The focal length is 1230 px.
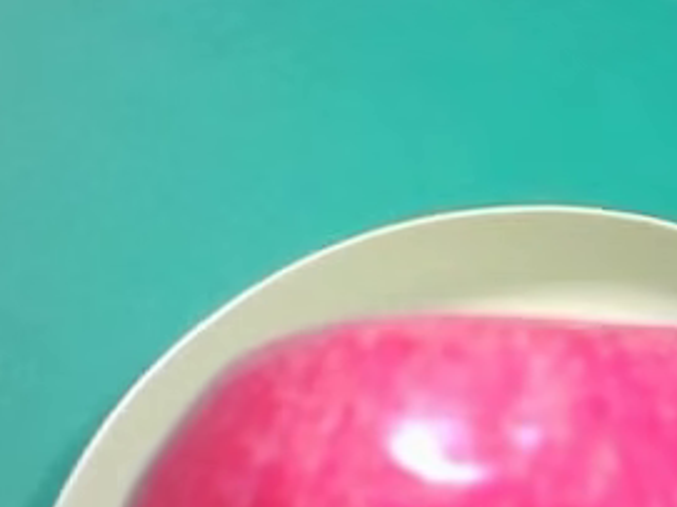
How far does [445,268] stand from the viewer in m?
0.273

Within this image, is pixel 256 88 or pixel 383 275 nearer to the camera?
pixel 383 275

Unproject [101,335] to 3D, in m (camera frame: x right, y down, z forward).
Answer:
(-0.054, 0.019, 0.294)

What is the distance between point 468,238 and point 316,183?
0.182 feet

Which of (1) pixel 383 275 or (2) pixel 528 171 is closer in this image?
(1) pixel 383 275

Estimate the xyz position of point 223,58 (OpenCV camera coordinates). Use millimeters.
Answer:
(-30, -53, 350)

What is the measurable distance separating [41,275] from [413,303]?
0.305ft

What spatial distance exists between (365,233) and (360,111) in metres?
0.042

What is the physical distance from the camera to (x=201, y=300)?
11.67 inches

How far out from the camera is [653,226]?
26.5 cm

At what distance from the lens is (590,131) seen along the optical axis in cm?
31.4

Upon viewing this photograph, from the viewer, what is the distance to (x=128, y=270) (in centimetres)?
30.5

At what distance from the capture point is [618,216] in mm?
268

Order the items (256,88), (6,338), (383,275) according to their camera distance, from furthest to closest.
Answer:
(256,88) → (6,338) → (383,275)

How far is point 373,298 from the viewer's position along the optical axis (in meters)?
0.273

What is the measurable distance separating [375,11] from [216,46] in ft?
0.148

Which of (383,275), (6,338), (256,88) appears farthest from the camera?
(256,88)

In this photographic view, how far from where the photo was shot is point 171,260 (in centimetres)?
30.6

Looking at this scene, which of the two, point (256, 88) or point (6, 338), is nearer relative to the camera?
point (6, 338)

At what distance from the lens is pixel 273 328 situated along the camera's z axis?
0.270 m

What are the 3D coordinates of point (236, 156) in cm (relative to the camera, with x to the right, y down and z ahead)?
(-2.6, -2.5, 32.6)

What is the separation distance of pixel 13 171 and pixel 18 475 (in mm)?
92

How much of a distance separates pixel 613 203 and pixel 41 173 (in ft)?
0.475
